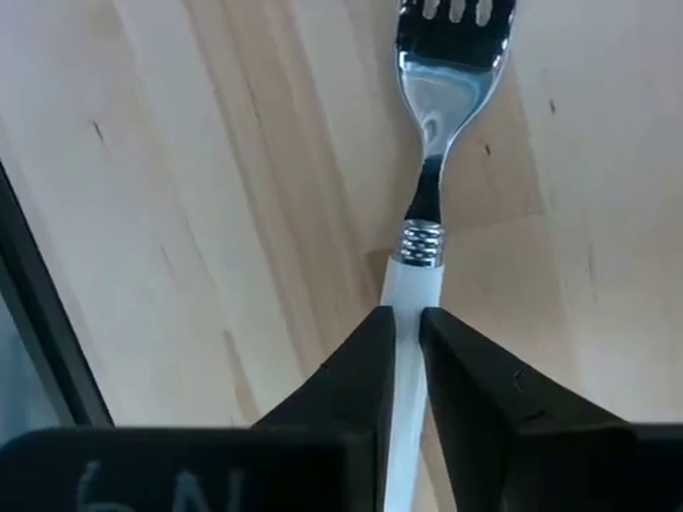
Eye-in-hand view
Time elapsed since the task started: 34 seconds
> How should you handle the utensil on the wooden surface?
Grip the handle firmly, avoiding the tines.
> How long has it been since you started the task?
It has been 34 seconds since I started the task.
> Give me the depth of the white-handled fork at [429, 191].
Around 9.7 cm.
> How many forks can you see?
I can see one fork.
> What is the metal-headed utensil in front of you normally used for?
It is a fork, normally used for picking up and eating food.
